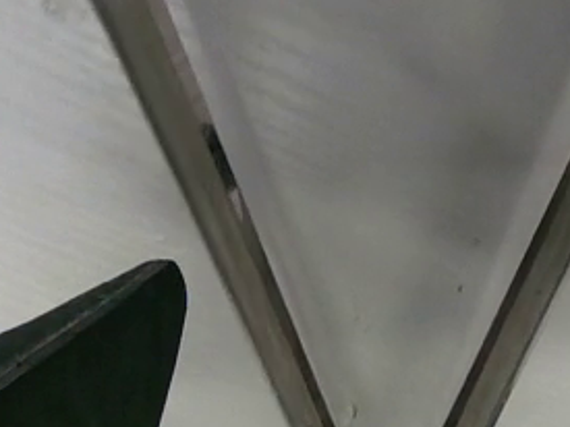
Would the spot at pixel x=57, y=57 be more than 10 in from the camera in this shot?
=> No
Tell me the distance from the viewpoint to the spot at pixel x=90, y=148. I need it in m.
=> Somewhere near 0.169 m.
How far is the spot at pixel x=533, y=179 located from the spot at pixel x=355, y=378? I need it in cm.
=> About 6.5 cm apart.
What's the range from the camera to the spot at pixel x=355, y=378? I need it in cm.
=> It's roughly 19.1 cm from the lens.
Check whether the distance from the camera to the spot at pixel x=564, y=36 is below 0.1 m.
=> No
